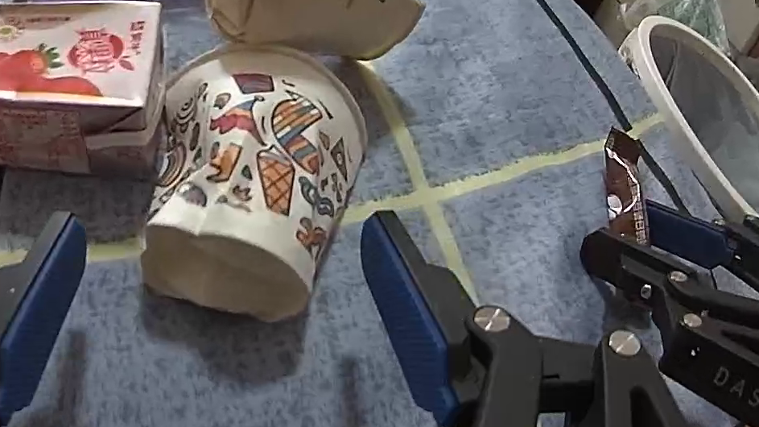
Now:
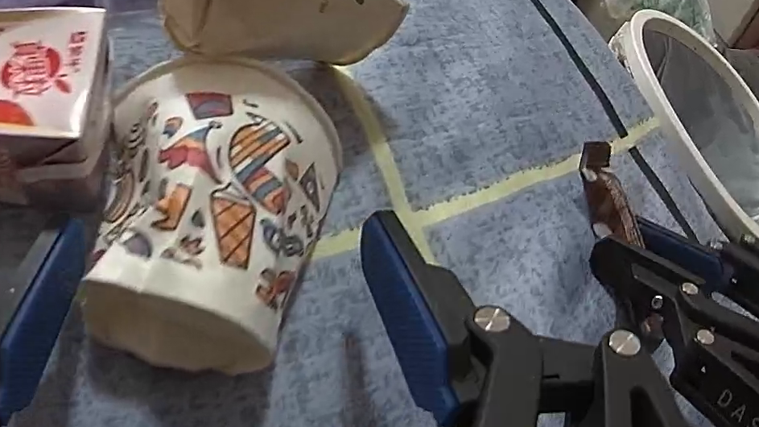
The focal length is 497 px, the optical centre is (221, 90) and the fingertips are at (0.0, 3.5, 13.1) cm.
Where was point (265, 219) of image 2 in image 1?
[303, 177]
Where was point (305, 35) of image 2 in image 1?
[334, 29]
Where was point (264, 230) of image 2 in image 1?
[302, 186]
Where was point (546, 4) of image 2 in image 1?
[555, 9]
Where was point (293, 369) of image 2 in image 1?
[324, 319]
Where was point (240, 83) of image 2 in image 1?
[278, 67]
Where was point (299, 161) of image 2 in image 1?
[330, 134]
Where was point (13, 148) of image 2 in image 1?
[82, 117]
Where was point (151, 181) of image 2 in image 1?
[203, 147]
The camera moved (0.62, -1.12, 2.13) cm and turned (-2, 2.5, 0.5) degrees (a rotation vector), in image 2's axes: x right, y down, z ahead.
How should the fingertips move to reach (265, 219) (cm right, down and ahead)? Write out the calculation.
Same point in image 1: (303, 177)
Lens distortion: small
With the camera's turn undone = (303, 177) rotated by (2, -2.5, -0.5) degrees = (281, 158)
Disparity in y = 158 - 219 = -61 px
Pixels from centre = 158 - 90 = 68 px
Depth = (focal length * move down - pixels from centre * move ahead) / disparity = (497 * (-1.12) - 68 * 2.13) / (-61) = (-556.64 - 144.84) / (-61) = -701.48 / (-61) = 11.5 cm
Right of the camera = (x - centre x) * depth / focal length = (265 - 221) * 11.5 / 497 = 1.0 cm
Down from the camera = (y - centre y) * depth / focal length = (219 - 90) * 11.5 / 497 = 3.0 cm
From the fingertips = (right, down, depth) - fingertips = (1.0, 3.0, 11.5) - (0.0, 3.5, 13.1) = (1.0, -0.5, -1.6) cm
Between the fingers? yes
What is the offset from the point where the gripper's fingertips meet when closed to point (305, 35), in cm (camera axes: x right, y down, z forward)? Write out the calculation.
Same point in image 1: (334, 29)
Lens distortion: small
With the camera's turn undone = (334, 29) rotated by (2, -2.5, -0.5) degrees = (311, 11)
Disparity in y = 11 - 35 = -24 px
Pixels from centre = 11 - 90 = -79 px
Depth = (focal length * move down - pixels from centre * move ahead) / disparity = (497 * (-1.12) - (-79) * 2.13) / (-24) = (-556.64 - (-168.27)) / (-24) = -388.37 / (-24) = 16.2 cm
Right of the camera = (x - centre x) * depth / focal length = (305 - 221) * 16.2 / 497 = 2.7 cm
Down from the camera = (y - centre y) * depth / focal length = (35 - 90) * 16.2 / 497 = -1.8 cm
From the fingertips = (right, down, depth) - fingertips = (2.7, -1.8, 16.2) - (0.0, 3.5, 13.1) = (2.7, -5.3, 3.1) cm
Between the fingers? no
